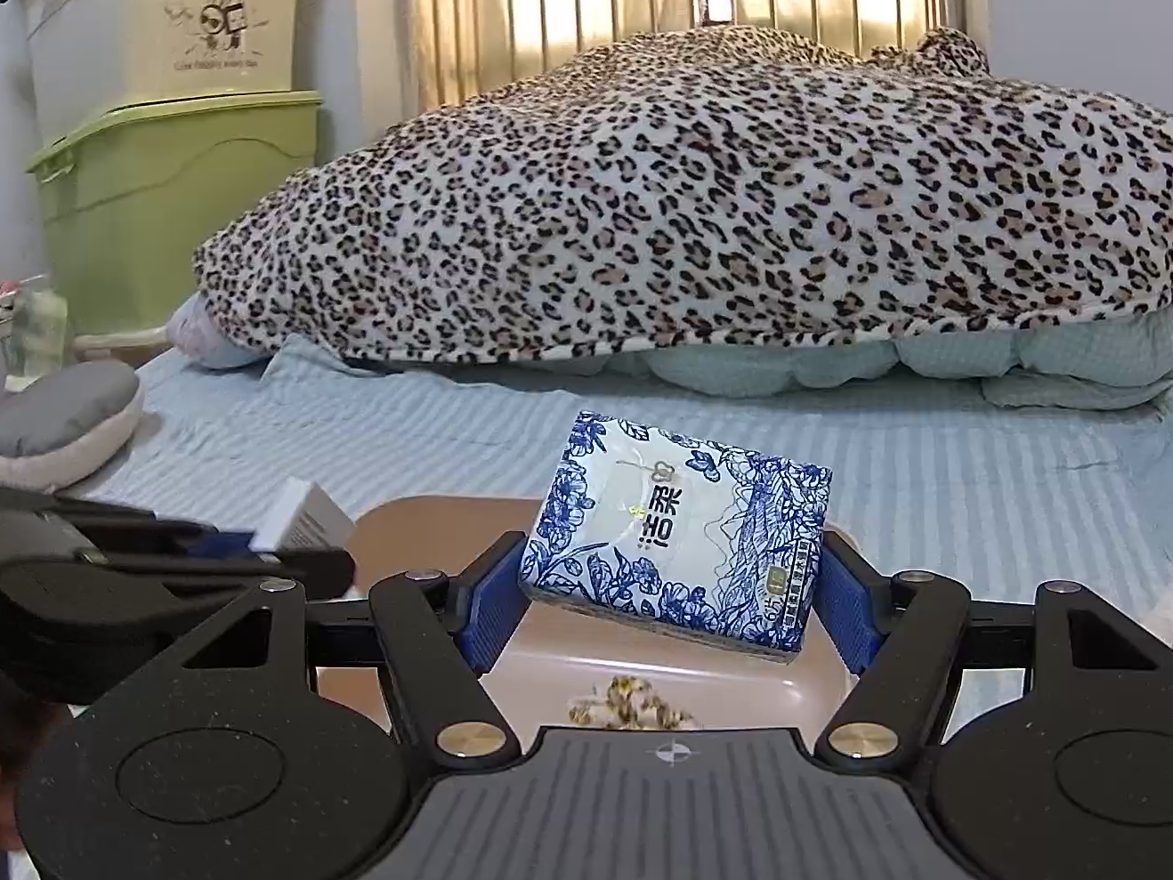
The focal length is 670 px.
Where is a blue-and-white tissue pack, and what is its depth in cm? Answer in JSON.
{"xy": [673, 533], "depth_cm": 12.6}
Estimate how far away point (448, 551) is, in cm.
40.5
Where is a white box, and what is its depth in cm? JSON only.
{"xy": [188, 28], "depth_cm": 89.6}
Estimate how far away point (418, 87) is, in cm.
158.7
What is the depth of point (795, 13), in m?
1.692
